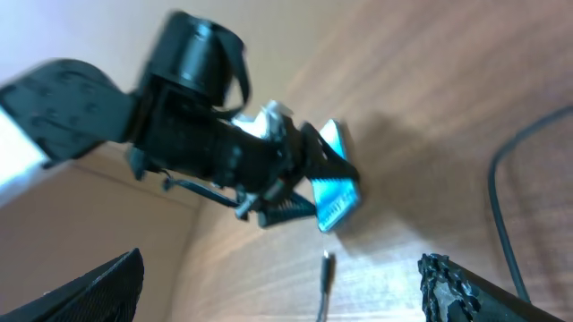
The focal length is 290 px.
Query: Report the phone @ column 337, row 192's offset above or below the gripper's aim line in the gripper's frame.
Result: The gripper should go 93 millimetres down.
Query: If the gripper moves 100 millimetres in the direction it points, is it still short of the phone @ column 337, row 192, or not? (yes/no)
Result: Yes
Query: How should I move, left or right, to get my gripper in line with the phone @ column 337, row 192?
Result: Should be right.
